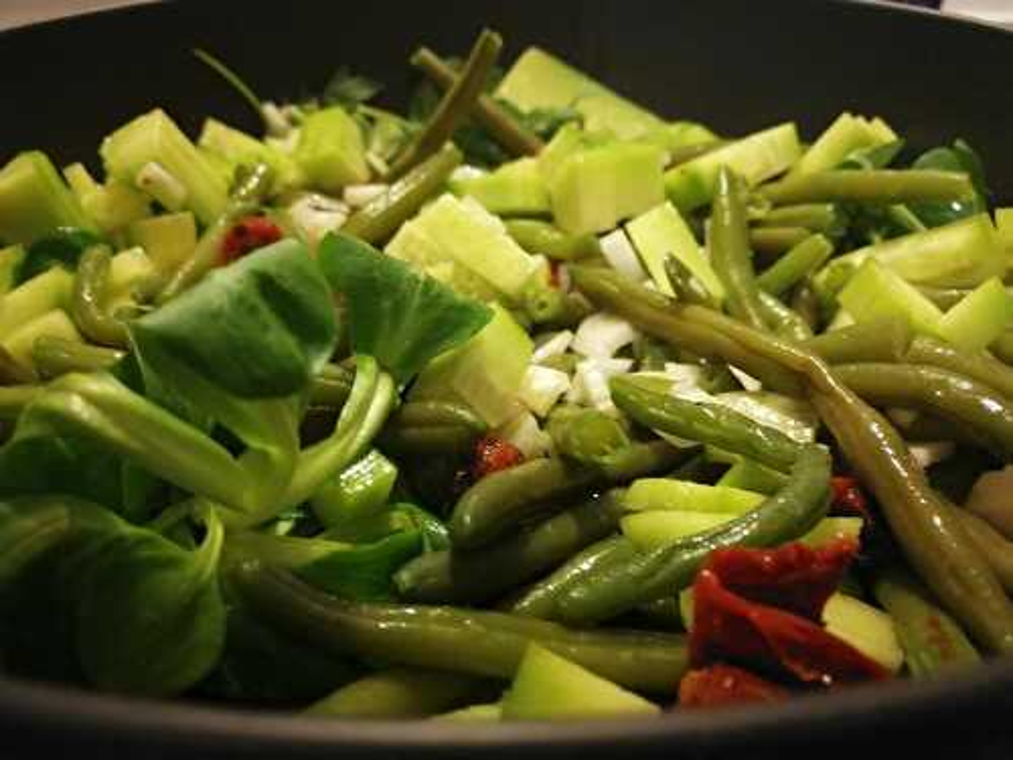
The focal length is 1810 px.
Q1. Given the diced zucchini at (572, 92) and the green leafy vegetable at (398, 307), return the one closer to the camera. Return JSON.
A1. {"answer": "green leafy vegetable"}

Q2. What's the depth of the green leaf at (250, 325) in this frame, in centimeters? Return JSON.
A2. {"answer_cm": 28.2}

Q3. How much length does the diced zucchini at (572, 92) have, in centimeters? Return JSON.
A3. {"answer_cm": 4.5}

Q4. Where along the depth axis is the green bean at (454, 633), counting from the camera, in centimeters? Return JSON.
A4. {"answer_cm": 31.0}

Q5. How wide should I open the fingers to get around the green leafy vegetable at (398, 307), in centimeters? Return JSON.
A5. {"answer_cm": 1.8}

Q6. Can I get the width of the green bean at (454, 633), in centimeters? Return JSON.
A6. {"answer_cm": 1.1}

